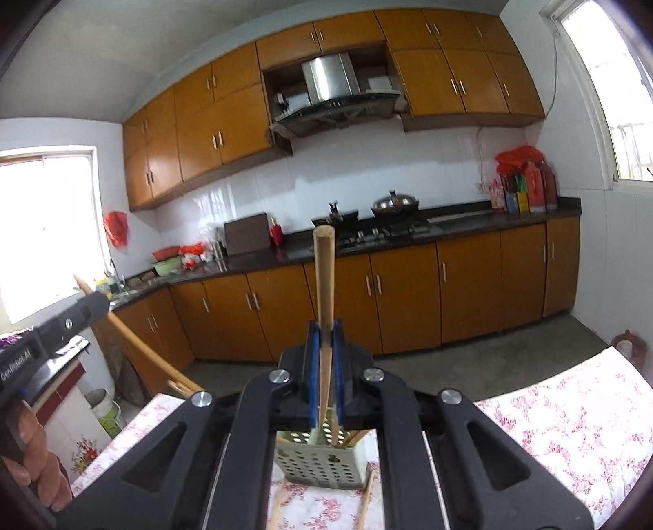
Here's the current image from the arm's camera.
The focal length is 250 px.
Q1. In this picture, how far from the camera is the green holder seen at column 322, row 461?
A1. 0.24 m.

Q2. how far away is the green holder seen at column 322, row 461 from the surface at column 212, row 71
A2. 2.25 m.

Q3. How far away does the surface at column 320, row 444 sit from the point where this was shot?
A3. 0.23 m.

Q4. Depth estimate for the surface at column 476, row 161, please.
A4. 1.55 m.

